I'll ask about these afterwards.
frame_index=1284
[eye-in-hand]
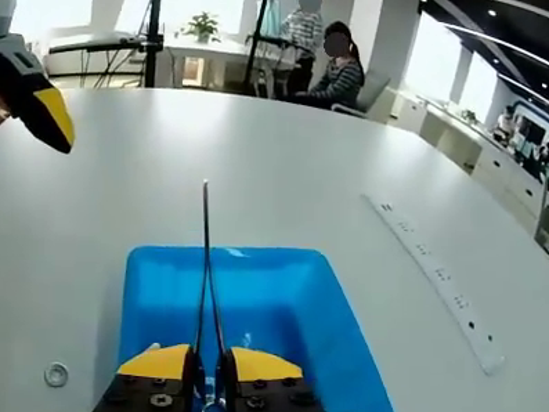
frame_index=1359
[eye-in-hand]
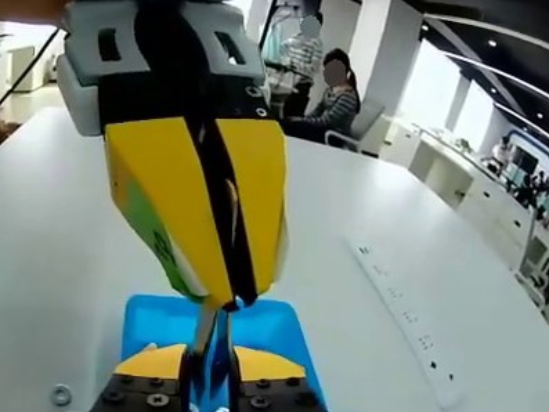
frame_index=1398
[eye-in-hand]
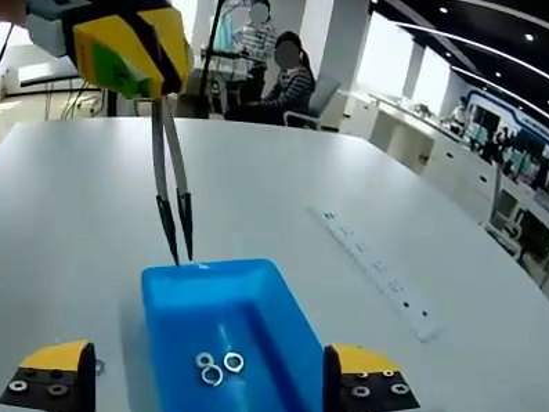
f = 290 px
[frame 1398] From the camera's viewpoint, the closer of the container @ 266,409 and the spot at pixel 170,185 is the container @ 266,409.
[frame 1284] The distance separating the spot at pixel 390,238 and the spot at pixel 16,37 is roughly 16.7 in.
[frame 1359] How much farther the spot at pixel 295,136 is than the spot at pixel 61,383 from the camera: 79.8 in.
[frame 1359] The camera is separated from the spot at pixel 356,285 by 13.7 in.
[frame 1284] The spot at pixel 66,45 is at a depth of 20.4 in.
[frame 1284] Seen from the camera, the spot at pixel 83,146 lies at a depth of 12.6 in.
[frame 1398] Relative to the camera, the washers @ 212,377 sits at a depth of 7.9 in.
